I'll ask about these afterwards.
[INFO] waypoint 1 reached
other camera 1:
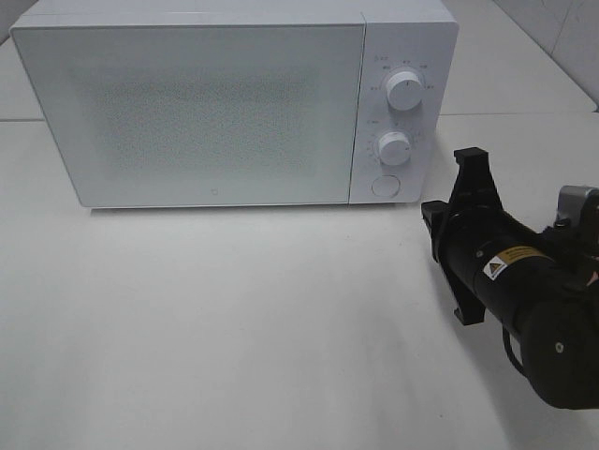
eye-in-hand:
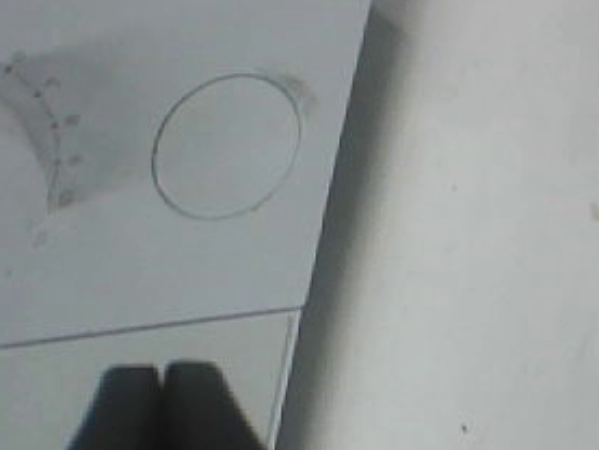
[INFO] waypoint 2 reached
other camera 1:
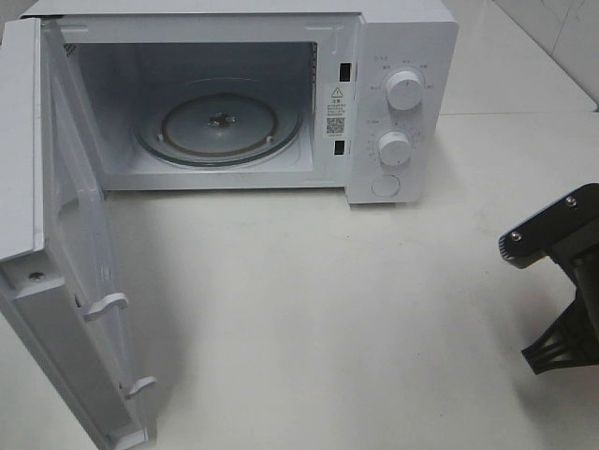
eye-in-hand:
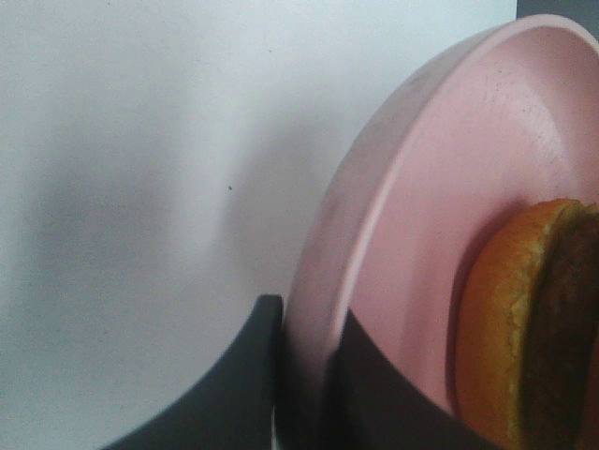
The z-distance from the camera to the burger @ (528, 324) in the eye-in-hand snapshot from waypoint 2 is 5.7 inches.
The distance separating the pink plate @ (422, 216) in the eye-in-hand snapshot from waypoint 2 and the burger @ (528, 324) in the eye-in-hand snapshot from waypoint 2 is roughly 1.8 inches.
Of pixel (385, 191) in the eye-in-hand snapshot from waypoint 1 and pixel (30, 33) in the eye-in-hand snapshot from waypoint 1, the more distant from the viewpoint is pixel (385, 191) in the eye-in-hand snapshot from waypoint 1.
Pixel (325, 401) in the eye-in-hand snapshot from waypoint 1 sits 11.1 inches from the camera.
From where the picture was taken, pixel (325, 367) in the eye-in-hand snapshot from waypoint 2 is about 3.4 inches away.
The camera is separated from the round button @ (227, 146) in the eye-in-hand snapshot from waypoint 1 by 9.2 inches.
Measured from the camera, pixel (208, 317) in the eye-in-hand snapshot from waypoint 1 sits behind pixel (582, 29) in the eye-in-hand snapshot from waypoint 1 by 2.2 inches.
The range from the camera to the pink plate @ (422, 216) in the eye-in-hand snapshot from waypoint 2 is 5.8 inches.
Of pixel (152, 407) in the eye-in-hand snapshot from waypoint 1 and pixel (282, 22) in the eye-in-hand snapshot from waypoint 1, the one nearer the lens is pixel (152, 407) in the eye-in-hand snapshot from waypoint 1.
